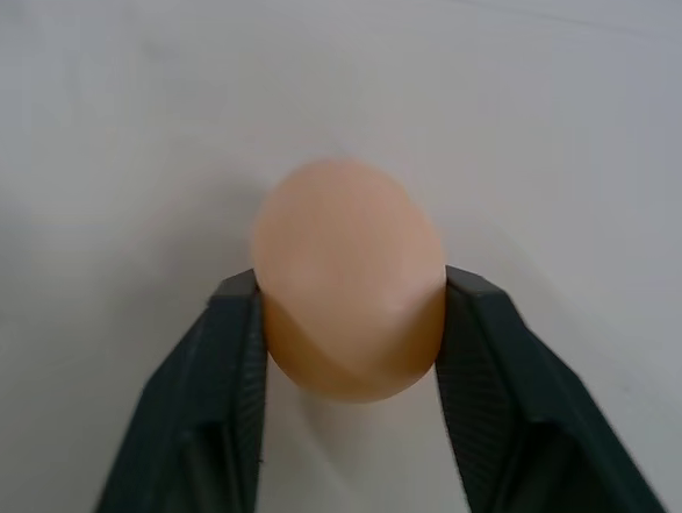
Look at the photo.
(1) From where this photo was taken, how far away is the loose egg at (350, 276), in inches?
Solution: It's roughly 3.1 in from the lens.
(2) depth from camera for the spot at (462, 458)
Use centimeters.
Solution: That's 7.8 cm.
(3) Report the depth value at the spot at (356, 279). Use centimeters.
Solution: Approximately 7.9 cm.
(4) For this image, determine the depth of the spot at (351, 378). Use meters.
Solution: 0.079 m.
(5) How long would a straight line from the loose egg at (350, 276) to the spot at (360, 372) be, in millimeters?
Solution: Somewhere around 17 mm.
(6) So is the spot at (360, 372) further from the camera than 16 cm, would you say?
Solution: No
